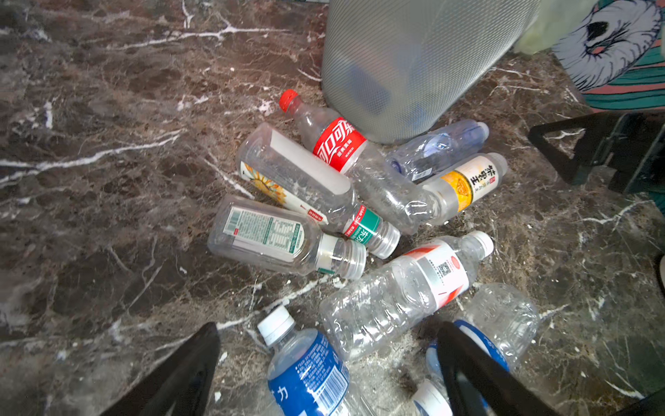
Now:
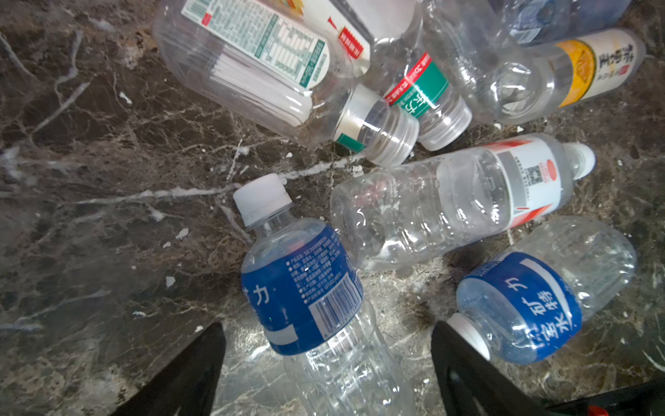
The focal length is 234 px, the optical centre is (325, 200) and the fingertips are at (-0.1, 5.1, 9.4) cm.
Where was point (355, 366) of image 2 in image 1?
out of view
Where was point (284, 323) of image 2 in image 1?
[300, 410]
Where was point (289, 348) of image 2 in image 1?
out of view
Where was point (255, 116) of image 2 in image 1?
[264, 265]
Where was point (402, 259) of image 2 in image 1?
[377, 343]
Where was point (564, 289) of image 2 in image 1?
[488, 345]
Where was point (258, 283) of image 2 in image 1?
[280, 385]
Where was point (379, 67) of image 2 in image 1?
[334, 223]
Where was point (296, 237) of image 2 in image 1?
[300, 346]
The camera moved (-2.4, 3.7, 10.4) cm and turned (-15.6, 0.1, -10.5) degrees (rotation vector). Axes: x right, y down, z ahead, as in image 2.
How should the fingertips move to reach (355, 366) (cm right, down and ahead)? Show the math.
In image 1: out of view, so can't triangulate
Depth: about 12.6 cm
Right of the camera: about 1.6 cm
Down from the camera: about 8.4 cm
Offset = (right, down, depth) - fingertips = (1.6, 8.4, 12.6) - (-0.1, 5.1, 9.4) = (1.7, 3.3, 3.2) cm
Is that point where the fingertips would close? no
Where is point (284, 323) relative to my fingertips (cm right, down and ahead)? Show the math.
In image 1: (300, 410)
Lens distortion: small, but non-square pixels can throw off triangulation
Depth: about 11.8 cm
Right of the camera: about -2.1 cm
Down from the camera: about 5.8 cm
Offset = (right, down, depth) - fingertips = (-2.1, 5.8, 11.8) - (-0.1, 5.1, 9.4) = (-2.0, 0.7, 2.4) cm
Is that point where the fingertips would close? no
